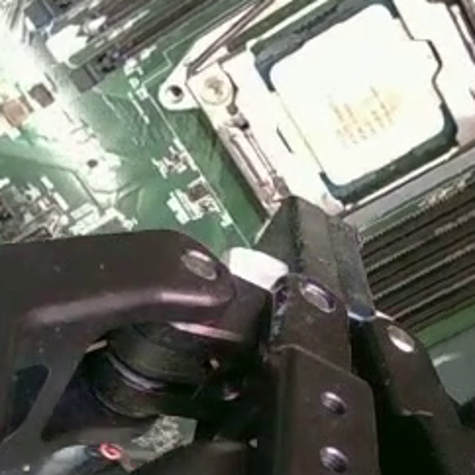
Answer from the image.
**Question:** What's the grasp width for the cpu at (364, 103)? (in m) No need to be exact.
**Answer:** 0.05 meters

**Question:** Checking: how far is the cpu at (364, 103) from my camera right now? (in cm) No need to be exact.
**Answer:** 23 centimeters

